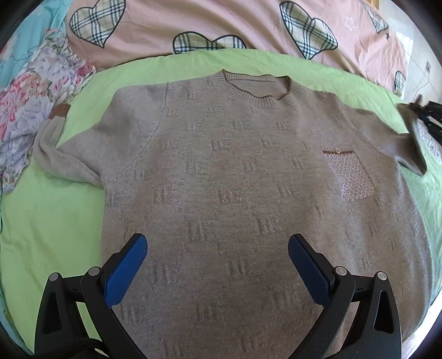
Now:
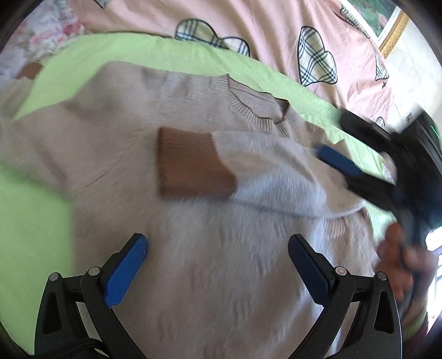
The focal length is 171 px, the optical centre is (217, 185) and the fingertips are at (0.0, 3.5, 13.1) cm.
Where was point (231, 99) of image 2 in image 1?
[229, 89]
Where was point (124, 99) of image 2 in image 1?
[137, 112]
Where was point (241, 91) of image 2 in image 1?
[238, 80]
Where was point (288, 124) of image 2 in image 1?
[294, 97]
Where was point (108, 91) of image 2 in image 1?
[124, 110]
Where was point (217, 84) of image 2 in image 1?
[214, 80]
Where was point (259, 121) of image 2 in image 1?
[260, 100]
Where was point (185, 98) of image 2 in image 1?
[188, 99]
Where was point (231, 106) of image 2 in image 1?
[230, 95]
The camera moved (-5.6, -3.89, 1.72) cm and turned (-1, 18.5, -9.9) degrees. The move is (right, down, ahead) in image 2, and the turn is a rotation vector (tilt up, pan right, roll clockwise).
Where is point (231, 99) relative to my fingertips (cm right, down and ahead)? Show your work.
In image 1: (229, 89)
Lens distortion: too large to triangulate
Depth by eye ≈ 24.4 cm
Right of the camera ≈ 2.2 cm
Down from the camera ≈ -13.4 cm
From the fingertips = (right, down, depth) - fingertips = (2.2, -13.4, 24.4) - (0.0, 3.5, 13.1) = (2.2, -16.9, 11.3) cm
Is that point where the fingertips would close? no
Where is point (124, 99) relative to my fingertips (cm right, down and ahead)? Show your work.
In image 1: (137, 112)
Lens distortion: significant, but it mostly cancels in the depth
Without the rotation = (137, 112) rotated by (1, -18.5, 9.9) degrees = (73, 70)
Disparity in x = 73 - 124 = -51 px
Pixels from centre = 73 - 217 = -144 px
Depth = (focal length · move right - pixels from centre · move ahead) / disparity = (171 · (-5.6) - (-144) · 1.72) / (-51) = (-957.6 - (-247.68)) / (-51) = -709.92 / (-51) = 13.9 cm
Right of the camera ≈ -9.5 cm
Down from the camera ≈ -8.7 cm
From the fingertips = (right, down, depth) - fingertips = (-9.5, -8.7, 13.9) - (0.0, 3.5, 13.1) = (-9.5, -12.2, 0.8) cm
Is that point where the fingertips would close? no
